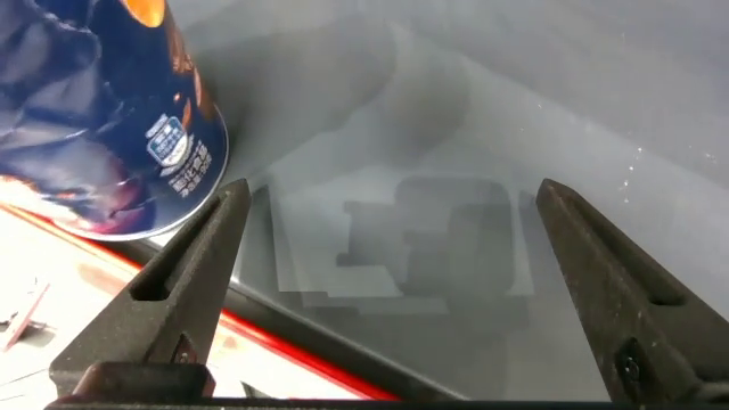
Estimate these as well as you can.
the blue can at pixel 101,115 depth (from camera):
3 in
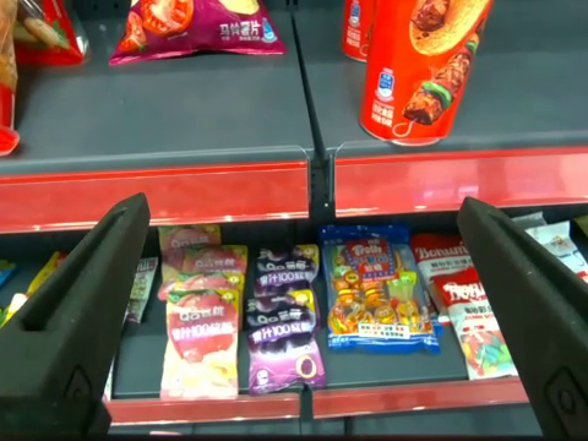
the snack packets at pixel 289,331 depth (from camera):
23 in
